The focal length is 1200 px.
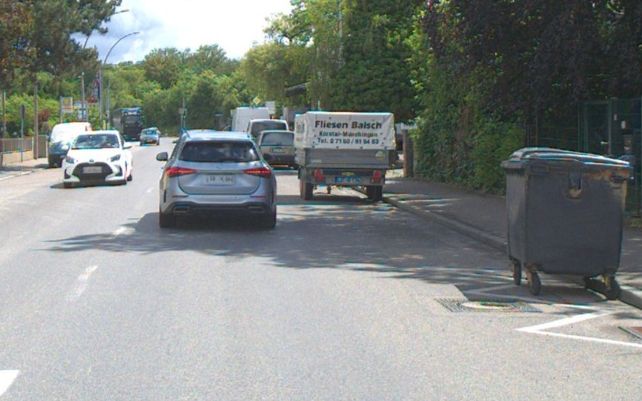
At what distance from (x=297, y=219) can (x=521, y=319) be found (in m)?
10.3

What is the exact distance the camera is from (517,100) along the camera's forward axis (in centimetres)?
2066

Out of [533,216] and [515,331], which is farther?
[533,216]

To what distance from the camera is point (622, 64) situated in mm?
18550

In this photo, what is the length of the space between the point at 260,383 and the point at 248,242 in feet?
29.4

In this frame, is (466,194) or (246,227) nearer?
(246,227)

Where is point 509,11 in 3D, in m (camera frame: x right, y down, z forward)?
(3.13, -3.00, 20.02)

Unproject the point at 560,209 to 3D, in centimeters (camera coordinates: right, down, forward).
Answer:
(223, 7, 1142)

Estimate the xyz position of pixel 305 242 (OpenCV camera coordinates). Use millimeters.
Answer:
(-221, 545, 16325)

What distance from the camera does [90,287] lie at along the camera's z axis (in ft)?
37.8

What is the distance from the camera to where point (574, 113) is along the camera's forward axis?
65.8 ft

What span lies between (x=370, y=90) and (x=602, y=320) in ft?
106

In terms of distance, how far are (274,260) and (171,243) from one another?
7.35 feet

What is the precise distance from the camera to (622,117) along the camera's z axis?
2106 cm

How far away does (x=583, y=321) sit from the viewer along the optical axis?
1012 cm

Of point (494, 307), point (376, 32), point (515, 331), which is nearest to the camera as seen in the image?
point (515, 331)

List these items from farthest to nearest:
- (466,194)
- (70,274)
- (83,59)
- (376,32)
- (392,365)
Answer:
(83,59) → (376,32) → (466,194) → (70,274) → (392,365)

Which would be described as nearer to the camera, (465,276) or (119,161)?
(465,276)

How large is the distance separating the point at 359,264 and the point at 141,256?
263cm

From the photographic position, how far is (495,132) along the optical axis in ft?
83.5

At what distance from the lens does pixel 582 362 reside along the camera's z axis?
8.20m

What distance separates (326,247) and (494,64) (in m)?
7.66

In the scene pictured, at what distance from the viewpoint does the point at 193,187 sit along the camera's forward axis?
17.1 m
